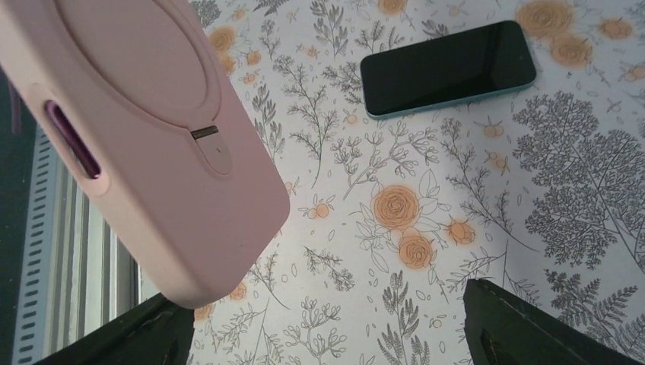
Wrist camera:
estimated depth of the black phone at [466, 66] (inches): 11.5
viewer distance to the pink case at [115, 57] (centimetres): 8.5
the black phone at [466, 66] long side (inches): 5.7
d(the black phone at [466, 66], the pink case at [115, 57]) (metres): 0.287
